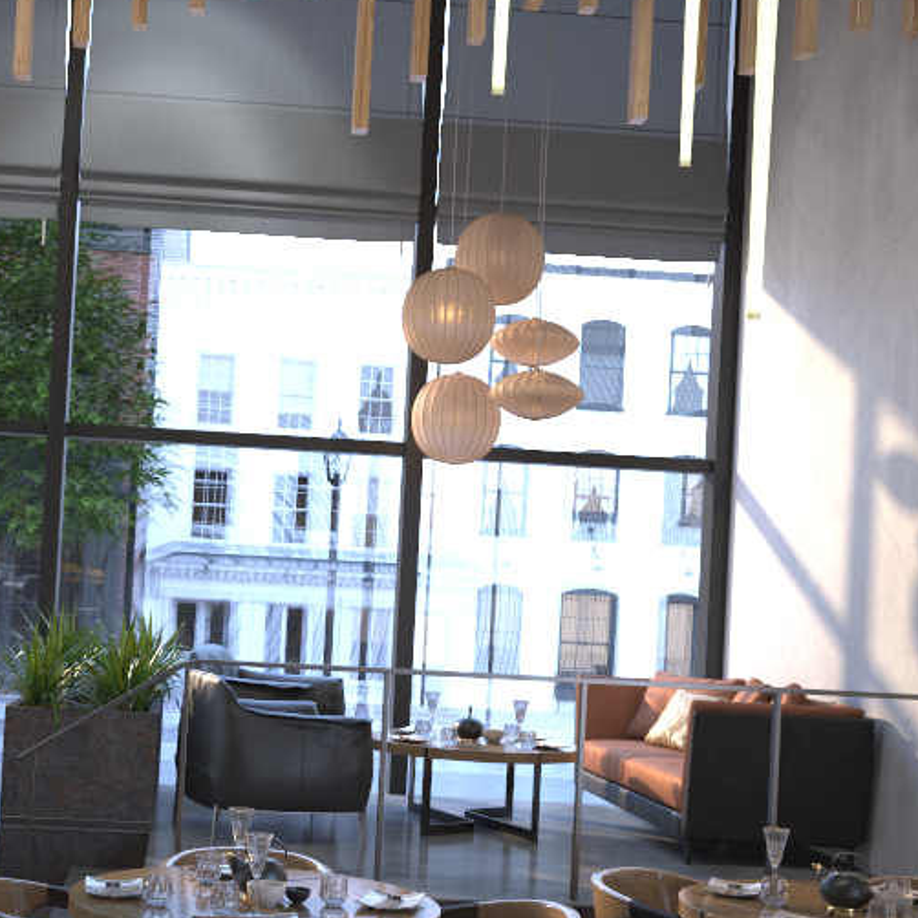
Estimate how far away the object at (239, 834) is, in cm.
504.2
